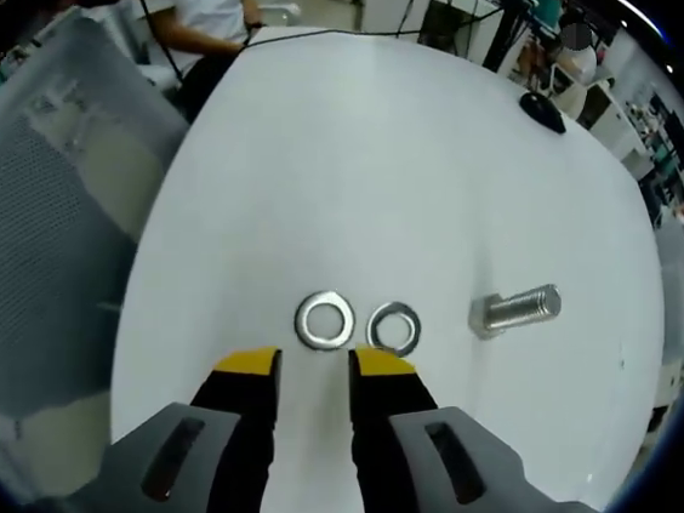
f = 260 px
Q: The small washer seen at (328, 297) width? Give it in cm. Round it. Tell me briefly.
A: Close to 3 cm.
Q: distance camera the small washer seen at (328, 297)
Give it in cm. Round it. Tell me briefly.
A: Somewhere near 15 cm.
